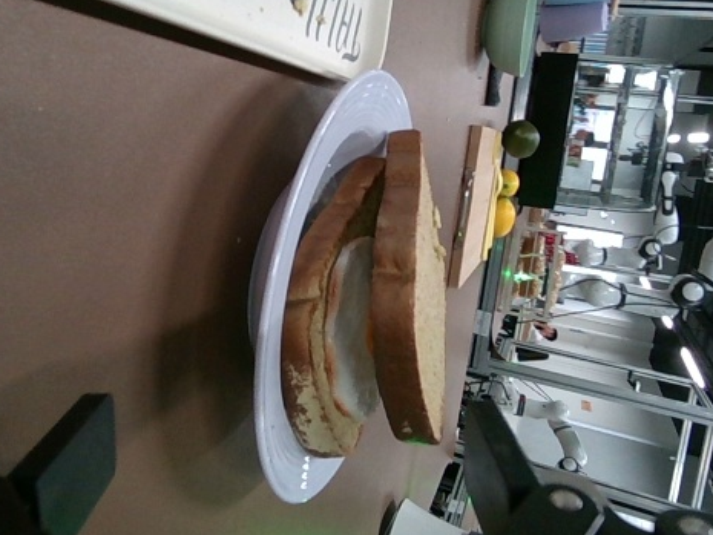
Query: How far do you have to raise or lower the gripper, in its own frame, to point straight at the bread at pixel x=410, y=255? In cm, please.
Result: 3.3 up
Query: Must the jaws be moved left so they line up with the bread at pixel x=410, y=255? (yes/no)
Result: no
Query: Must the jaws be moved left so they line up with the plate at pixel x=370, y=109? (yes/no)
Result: no
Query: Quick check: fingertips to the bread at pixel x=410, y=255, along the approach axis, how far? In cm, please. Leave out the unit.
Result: 9.7
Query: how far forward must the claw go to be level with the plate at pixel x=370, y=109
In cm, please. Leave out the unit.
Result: 14.2
